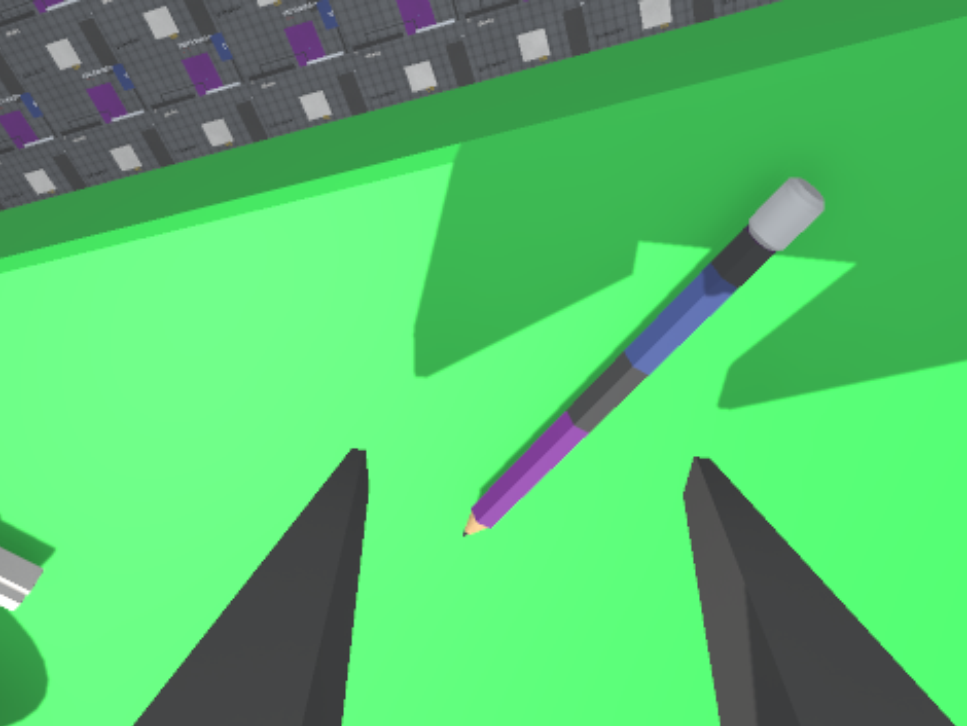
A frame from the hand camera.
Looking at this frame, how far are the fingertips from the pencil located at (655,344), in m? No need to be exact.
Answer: Close to 0.03 meters.
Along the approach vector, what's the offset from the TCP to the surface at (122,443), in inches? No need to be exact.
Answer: Approximately 1 inch.
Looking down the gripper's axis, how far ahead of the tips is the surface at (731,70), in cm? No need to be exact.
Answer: Approximately 2 centimeters.
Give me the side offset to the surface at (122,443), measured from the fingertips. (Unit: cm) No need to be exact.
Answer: Approximately 9 centimeters to the left.
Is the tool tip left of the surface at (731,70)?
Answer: yep
